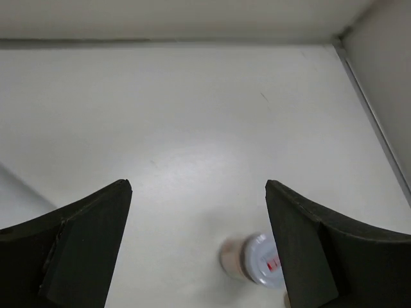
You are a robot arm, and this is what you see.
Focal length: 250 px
**Should the hand be moved left or right to match up with the silvery-lidded jar at <257, 260>?
(A) right
(B) left**
(A) right

**How far in front of the end effector tip, along its axis, is the silvery-lidded jar at <257, 260>? Measure in cm.**
0.6 centimeters

